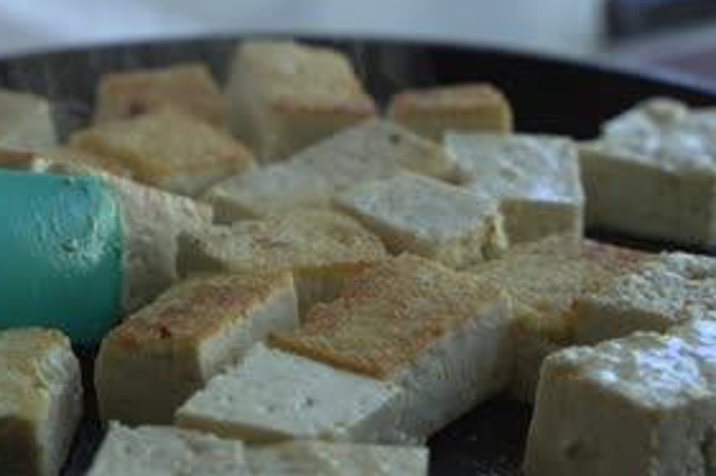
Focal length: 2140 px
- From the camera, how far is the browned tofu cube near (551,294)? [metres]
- 0.304 m
